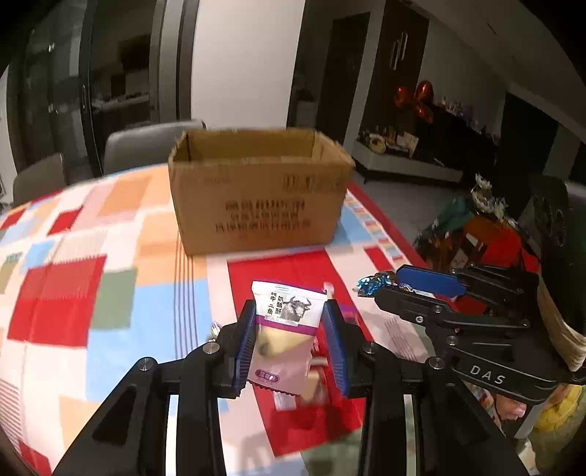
(1) what depth is the candy at (x=372, y=283) at
[A] 6 in [B] 11 in
Solution: A
(2) Tell me which of the spot at (x=151, y=323) and the spot at (x=301, y=142) sits nearer to the lens.
[A] the spot at (x=151, y=323) [B] the spot at (x=301, y=142)
Solution: A
(3) Along the viewing direction, how far away is the open cardboard box at (x=256, y=190)?
[A] 10 in [B] 19 in [C] 36 in
Solution: A
(4) The spot at (x=367, y=275) or the spot at (x=361, y=147), farther from camera?
[A] the spot at (x=367, y=275) [B] the spot at (x=361, y=147)
Solution: B
(5) Kindly provide the distance between the open cardboard box at (x=256, y=190) and the candy at (x=372, y=283).
[A] 4 in [B] 7 in [C] 11 in
Solution: B
(6) Is the spot at (x=248, y=420) farther from the camera than the spot at (x=159, y=150)?
[A] No [B] Yes
Solution: A
